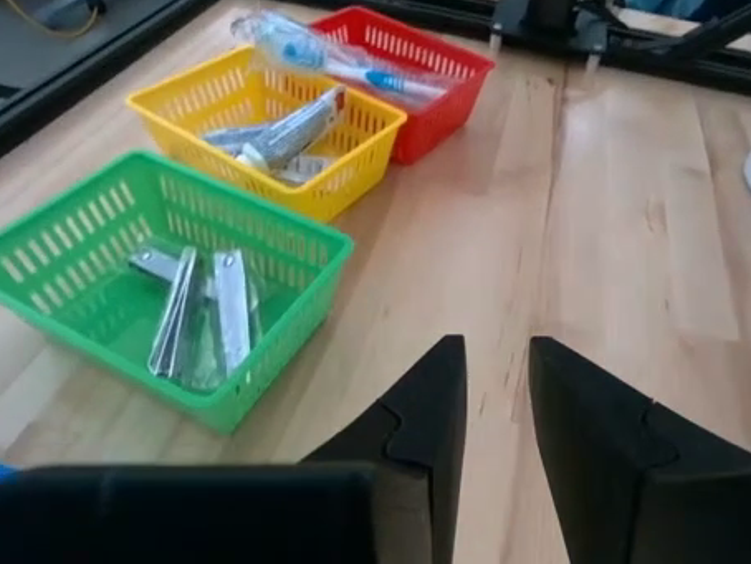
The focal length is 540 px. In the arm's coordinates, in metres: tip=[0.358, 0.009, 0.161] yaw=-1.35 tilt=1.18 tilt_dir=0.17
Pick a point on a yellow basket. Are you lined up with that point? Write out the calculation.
Yellow basket: pixel (232, 93)
Where the gripper would land, going straight down: below the image
Gap right in the image ≈ -0.166 m
Gap up in the image ≈ 0.320 m
Image right, in the arm's axes = (cos(yaw), sin(yaw)) = (cos(-1.35), sin(-1.35)) = (0.219, -0.976)
Image up, in the arm's axes = (-sin(yaw), cos(yaw)) = (0.976, 0.219)
Move = gap right × image right + gap up × image up = -0.166 × (0.219, -0.976) + 0.320 × (0.976, 0.219) = (0.276, 0.232) m
Target = tip + move = (0.358, 0.009) + (0.276, 0.232) = (0.634, 0.241) m
Distance to move = √(0.276² + 0.232²) = 0.361 m
Lined up (within 0.02 m)? 0.361 ≥ 0.02, so no
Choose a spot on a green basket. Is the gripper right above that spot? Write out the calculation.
Green basket: pixel (47, 267)
Where the gripper would land, going straight down: below the image
Gap right in the image ≈ -0.209 m
Gap up in the image ≈ 0.136 m
Image right, in the arm's axes = (cos(yaw), sin(yaw)) = (cos(-1.35), sin(-1.35)) = (0.219, -0.976)
Image up, in the arm's axes = (-sin(yaw), cos(yaw)) = (0.976, 0.219)
Move = gap right × image right + gap up × image up = -0.209 × (0.219, -0.976) + 0.136 × (0.976, 0.219) = (0.087, 0.234) m
Target = tip + move = (0.358, 0.009) + (0.087, 0.234) = (0.445, 0.243) m
Distance to move = √(0.087² + 0.234²) = 0.250 m
Lined up (within 0.02 m)? 0.250 ≥ 0.02, so no
